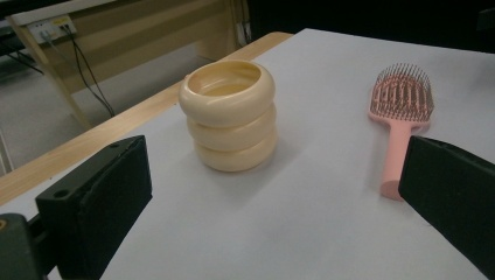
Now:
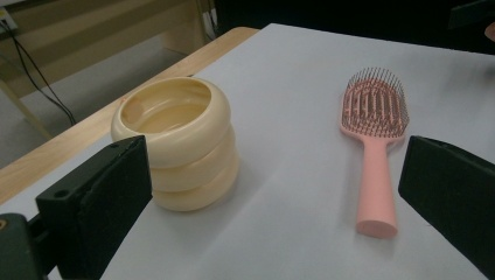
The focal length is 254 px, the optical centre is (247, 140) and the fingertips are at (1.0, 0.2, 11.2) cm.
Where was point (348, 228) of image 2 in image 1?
[373, 192]
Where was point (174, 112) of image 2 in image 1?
[224, 90]
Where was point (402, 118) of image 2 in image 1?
[427, 107]
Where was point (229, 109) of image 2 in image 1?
[274, 87]
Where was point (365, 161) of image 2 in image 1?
[391, 140]
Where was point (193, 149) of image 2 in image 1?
[242, 114]
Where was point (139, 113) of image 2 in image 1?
[199, 88]
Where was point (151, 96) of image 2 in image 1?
[208, 75]
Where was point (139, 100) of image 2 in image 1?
[199, 78]
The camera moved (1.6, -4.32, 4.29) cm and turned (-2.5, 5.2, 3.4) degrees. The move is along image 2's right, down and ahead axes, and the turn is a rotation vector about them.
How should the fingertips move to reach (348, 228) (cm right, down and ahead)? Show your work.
In image 1: (373, 192)
Lens distortion: small
With the camera's turn undone = (373, 192) rotated by (2.5, -5.2, -3.4) degrees = (347, 172)
Shift in y = 172 - 228 = -56 px
Pixels from centre = 172 - 140 = 32 px
Depth = (focal length × move down - pixels from centre × move ahead) / shift = (254 × (-4.32) - 32 × 4.29) / (-56) = (-1097.28 - 137.28) / (-56) = -1234.56 / (-56) = 22.0 cm
Right of the camera = (x - centre x) × depth / focal length = (348 - 247) × 22.0 / 254 = 8.7 cm
Down from the camera = (y - centre y) × depth / focal length = (228 - 140) × 22.0 / 254 = 7.6 cm
Offset = (right, down, depth) - fingertips = (8.7, 7.6, 22.0) - (1.0, 0.2, 11.2) = (7.7, 7.4, 10.8) cm
Between the fingers? no
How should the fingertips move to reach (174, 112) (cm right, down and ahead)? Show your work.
In image 1: (224, 90)
Lens distortion: small
With the camera's turn undone = (224, 90) rotated by (2.5, -5.2, -3.4) degrees = (197, 80)
Shift in y = 80 - 112 = -32 px
Pixels from centre = 80 - 140 = -60 px
Depth = (focal length × move down - pixels from centre × move ahead) / shift = (254 × (-4.32) - (-60) × 4.29) / (-32) = (-1097.28 - (-257.4)) / (-32) = -839.88 / (-32) = 26.2 cm
Right of the camera = (x - centre x) × depth / focal length = (174 - 247) × 26.2 / 254 = -7.5 cm
Down from the camera = (y - centre y) × depth / focal length = (112 - 140) × 26.2 / 254 = -2.9 cm
Offset = (right, down, depth) - fingertips = (-7.5, -2.9, 26.2) - (1.0, 0.2, 11.2) = (-8.5, -3.1, 15.0) cm
Between the fingers? no
